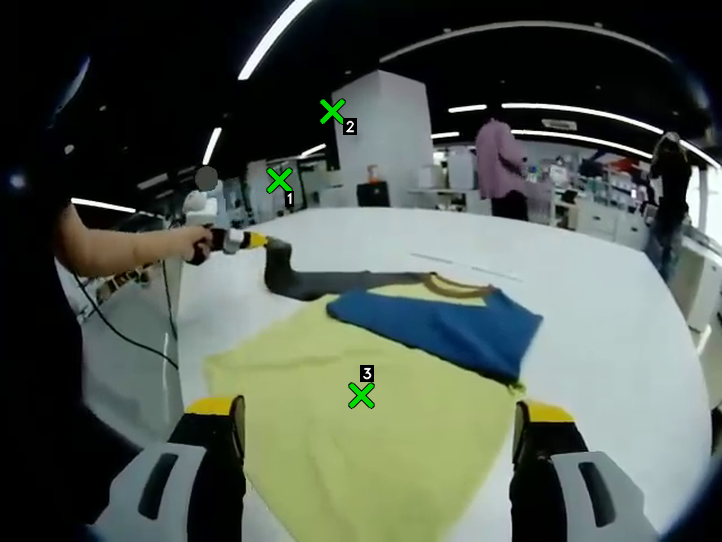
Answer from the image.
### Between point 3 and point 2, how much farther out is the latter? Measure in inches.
Point 2 is farther by 106 inches.

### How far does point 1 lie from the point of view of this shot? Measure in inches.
Somewhere near 191 inches.

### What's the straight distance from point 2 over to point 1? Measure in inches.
That's roughly 99 inches.

